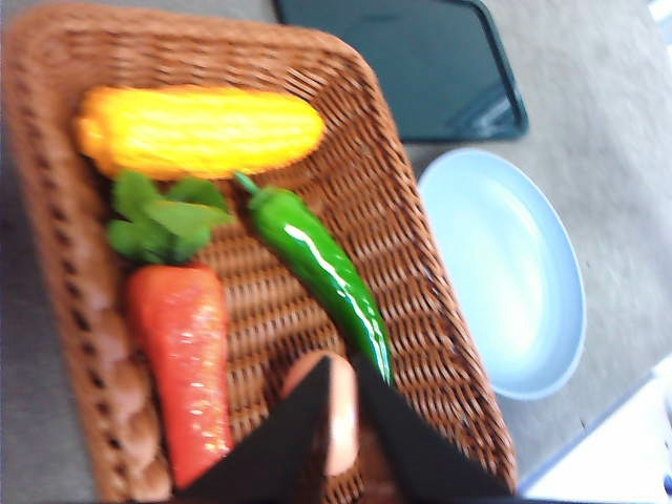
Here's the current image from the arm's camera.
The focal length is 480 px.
Depth estimate for the spot at (128, 198), please.
(1) 32.8cm (2) 19.4cm
Answer:
2
How far does the spot at (649, 320) lie from the point of view of this shot?
(1) 28.1cm (2) 99.0cm (3) 52.8cm
Answer:
3
distance camera the spot at (5, 266)
(1) 10.1cm (2) 21.7cm
Answer:
2
